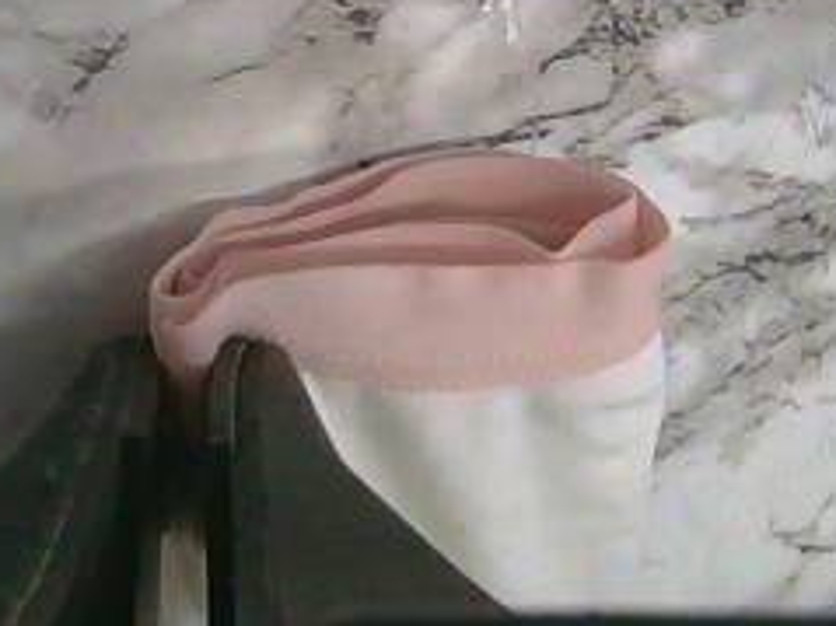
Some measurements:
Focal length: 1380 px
> what length is the pink waistband
around 6.0 cm
> Planning a pinch grasp on the pink waistband: how wide is it?
Maybe 2.7 cm.
